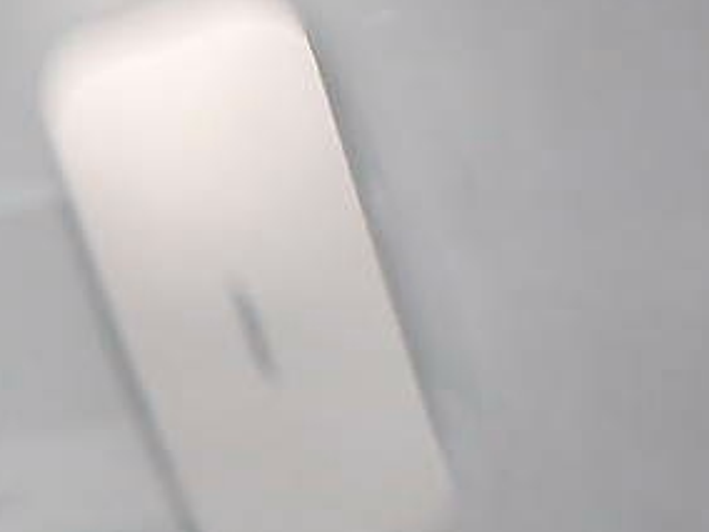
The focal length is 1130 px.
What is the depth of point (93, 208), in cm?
26.6
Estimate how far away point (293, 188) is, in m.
0.260
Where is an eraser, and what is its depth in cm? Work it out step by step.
Position in the image: (245, 278)
Opposite edges: (111, 331), (374, 246)
Size in the image = √((374 − 111)² + (331 − 246)²) = 276 px
True size ≈ 6.6 cm
Depth = focal length × true size ÷ size in the image = 1130 × 6.6 ÷ 276 = 27.0 cm
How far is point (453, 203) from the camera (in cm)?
26.1
